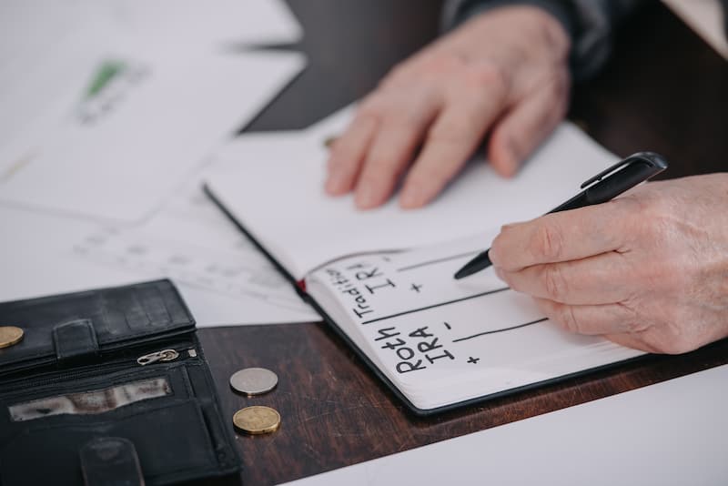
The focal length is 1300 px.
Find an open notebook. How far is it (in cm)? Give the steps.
Location: (414, 263)
Edge pixels: (214, 176), (629, 358)
Size in pixels = sqrt((629 - 214)^2 + (358 - 176)^2) = 453 px
Real size ≈ 26.2 cm
Distance from the camera = focal length * real size / size in pixels = 1300 * 26.2 / 453 = 75.2 cm
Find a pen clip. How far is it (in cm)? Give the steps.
Location: (607, 172)
Edge pixels: (580, 187), (633, 157)
Size in pixels = sqrt((633 - 580)^2 + (187 - 157)^2) = 61 px
Real size ≈ 3.1 cm
Distance from the camera = focal length * real size / size in pixels = 1300 * 3.1 / 61 = 66.1 cm
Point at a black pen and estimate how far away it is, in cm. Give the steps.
Location: (593, 194)
Edge pixels: (455, 276), (661, 156)
Size in pixels = sqrt((661 - 455)^2 + (276 - 156)^2) = 238 px
Real size ≈ 12.0 cm
Distance from the camera = focal length * real size / size in pixels = 1300 * 12.0 / 238 = 65.5 cm
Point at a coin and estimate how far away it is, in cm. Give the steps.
Location: (257, 420)
Edge pixels: (233, 419), (279, 420)
Size in pixels = sqrt((279 - 233)^2 + (420 - 419)^2) = 46 px
Real size ≈ 2.3 cm
Distance from the camera = focal length * real size / size in pixels = 1300 * 2.3 / 46 = 65.0 cm
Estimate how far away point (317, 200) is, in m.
0.828
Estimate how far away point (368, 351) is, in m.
0.689
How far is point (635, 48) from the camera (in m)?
1.022
